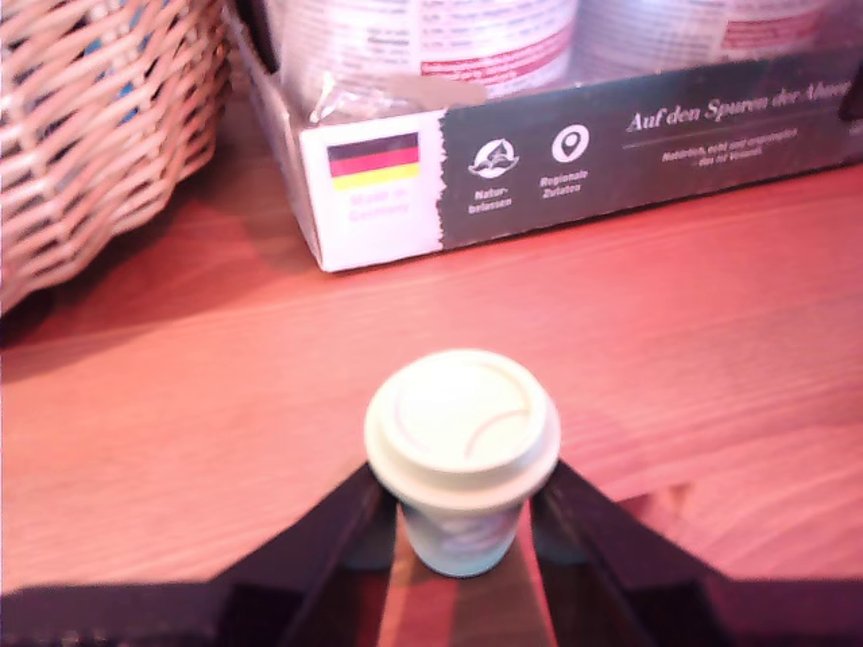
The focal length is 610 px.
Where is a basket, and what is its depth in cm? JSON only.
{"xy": [96, 136], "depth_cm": 16.7}
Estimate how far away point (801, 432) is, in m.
0.161
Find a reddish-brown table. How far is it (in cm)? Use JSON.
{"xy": [701, 309], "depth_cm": 19.3}
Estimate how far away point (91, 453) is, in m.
0.157
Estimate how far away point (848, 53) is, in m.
0.207
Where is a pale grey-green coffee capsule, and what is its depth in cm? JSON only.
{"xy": [464, 432], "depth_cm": 9.7}
